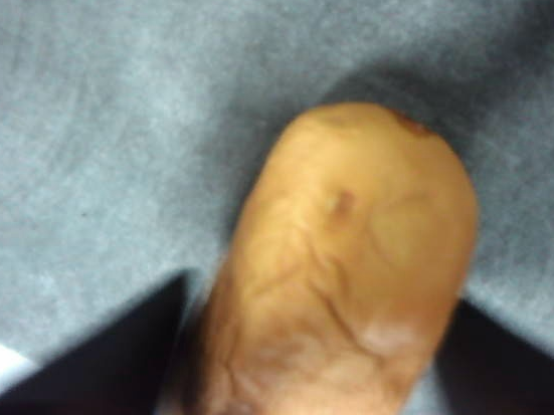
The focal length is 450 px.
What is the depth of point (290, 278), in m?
0.086
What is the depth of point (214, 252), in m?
0.137
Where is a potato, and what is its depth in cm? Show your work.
Pixel: (334, 296)
Opposite edges: (233, 239), (448, 319)
Span in pixels = sqrt((448 - 233)**2 + (319 - 239)**2) = 229 px
Physical span ~ 4.7 cm
Depth = focal length * physical span / span in pixels = 450 * 4.7 / 229 = 9.2 cm
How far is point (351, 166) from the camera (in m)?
0.085
